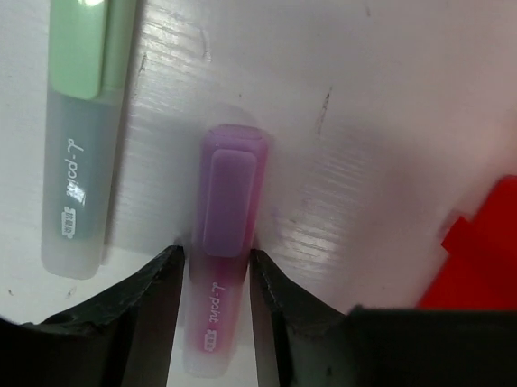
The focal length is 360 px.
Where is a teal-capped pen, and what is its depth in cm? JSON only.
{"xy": [90, 27], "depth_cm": 10.2}
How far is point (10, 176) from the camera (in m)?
0.136
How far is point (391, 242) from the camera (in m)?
0.147
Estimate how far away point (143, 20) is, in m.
0.112
